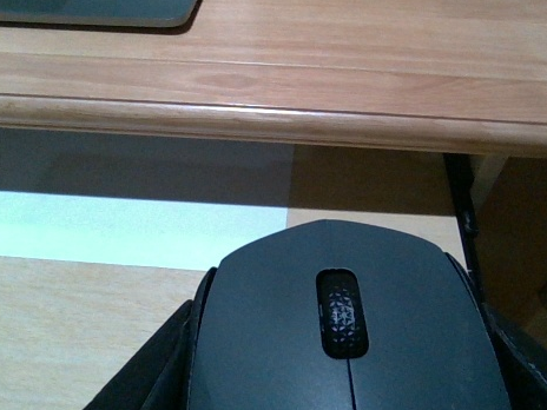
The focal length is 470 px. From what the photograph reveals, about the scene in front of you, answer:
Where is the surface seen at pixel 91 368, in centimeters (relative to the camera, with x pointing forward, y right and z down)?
(24.7, -9.5, 8.6)

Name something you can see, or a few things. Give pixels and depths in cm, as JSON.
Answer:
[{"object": "mouse", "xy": [344, 383], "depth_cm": 7.5}]

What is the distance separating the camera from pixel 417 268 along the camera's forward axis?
3.57 inches

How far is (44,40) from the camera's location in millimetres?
309

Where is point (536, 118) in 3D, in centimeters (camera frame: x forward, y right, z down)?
(25.5, 14.7, -4.8)

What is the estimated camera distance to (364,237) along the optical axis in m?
0.096

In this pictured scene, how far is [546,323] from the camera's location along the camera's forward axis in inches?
16.84

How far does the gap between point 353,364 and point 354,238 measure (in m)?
0.027

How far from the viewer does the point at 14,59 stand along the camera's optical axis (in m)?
0.295

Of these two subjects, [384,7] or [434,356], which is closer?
[434,356]

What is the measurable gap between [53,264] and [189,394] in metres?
0.245

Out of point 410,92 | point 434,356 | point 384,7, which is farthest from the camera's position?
point 384,7

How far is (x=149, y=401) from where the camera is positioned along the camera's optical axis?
6.9 centimetres

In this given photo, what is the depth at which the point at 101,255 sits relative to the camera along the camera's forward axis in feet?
0.966

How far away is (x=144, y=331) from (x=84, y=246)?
0.075 metres

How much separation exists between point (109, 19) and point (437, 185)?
251 millimetres

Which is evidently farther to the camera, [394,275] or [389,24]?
[389,24]

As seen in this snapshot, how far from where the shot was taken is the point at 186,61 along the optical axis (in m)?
0.293
